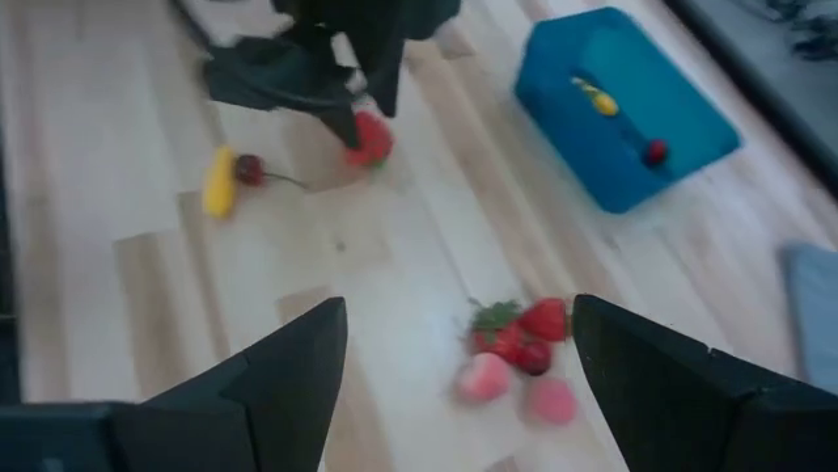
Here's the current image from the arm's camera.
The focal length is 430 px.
To line the gripper up with the red strawberry located at (542, 320), it should move 7.6 cm right and 10.4 cm down.
Only counting the approach direction, the red strawberry located at (542, 320) is forward of the fingertip plane by 16.5 cm.
